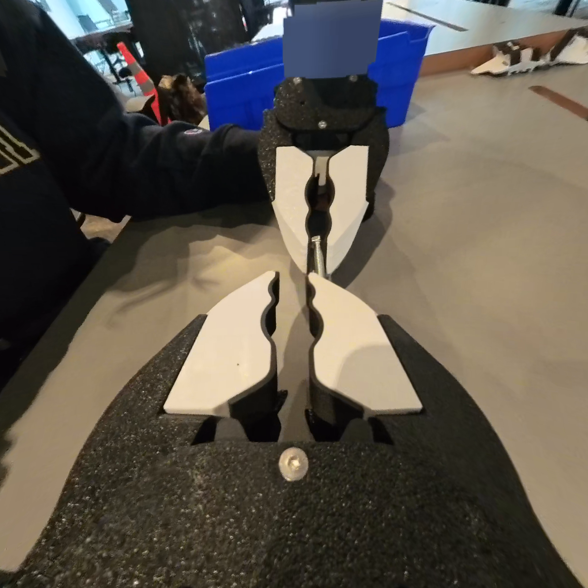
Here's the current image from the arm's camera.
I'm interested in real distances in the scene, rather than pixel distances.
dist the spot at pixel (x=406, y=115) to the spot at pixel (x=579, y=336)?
Close to 35.6cm.
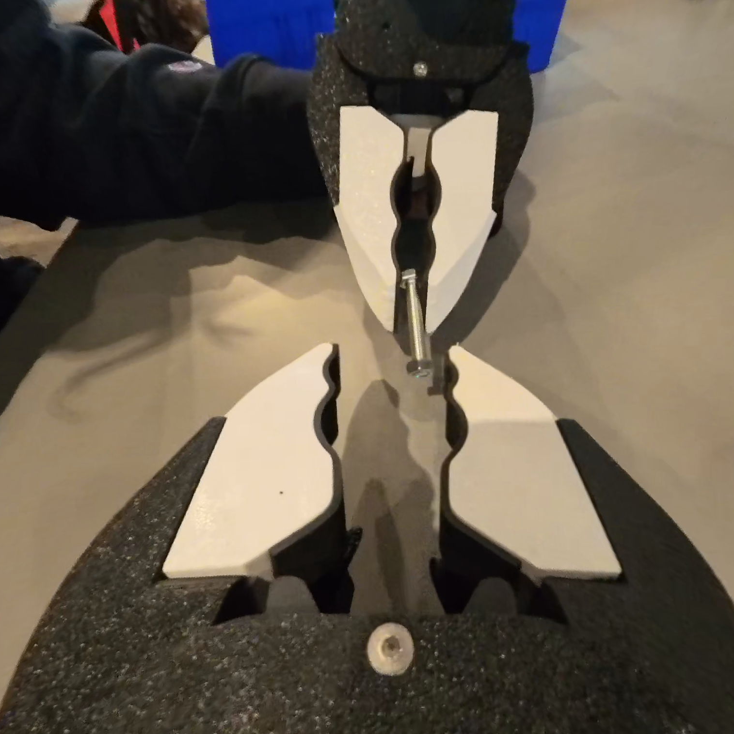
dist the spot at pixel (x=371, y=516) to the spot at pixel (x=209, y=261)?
Close to 19.1cm.
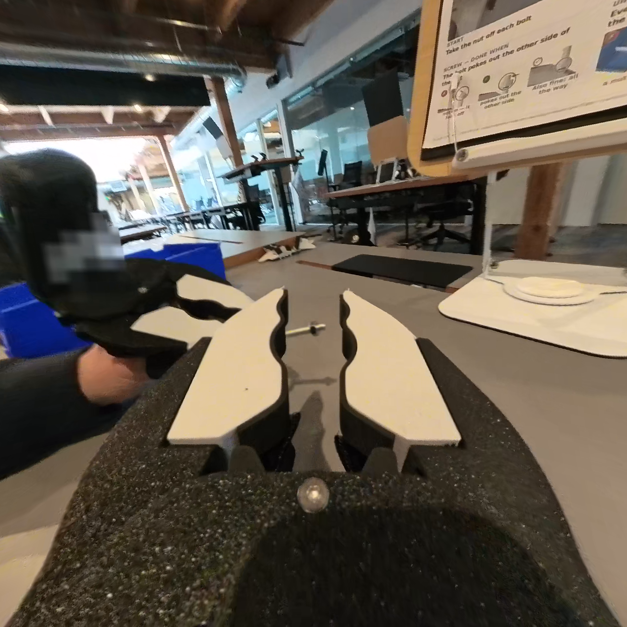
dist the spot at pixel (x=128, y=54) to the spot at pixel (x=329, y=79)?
Close to 304.7cm.
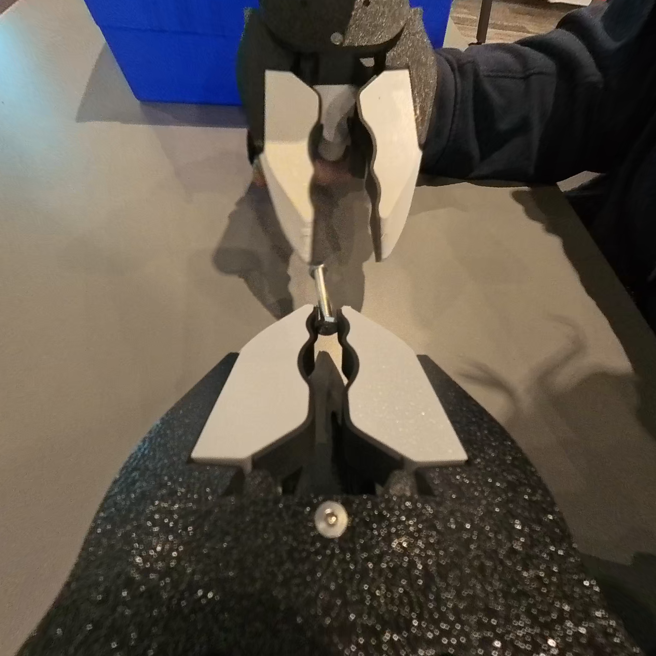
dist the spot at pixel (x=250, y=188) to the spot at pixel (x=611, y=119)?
Close to 29.0cm.
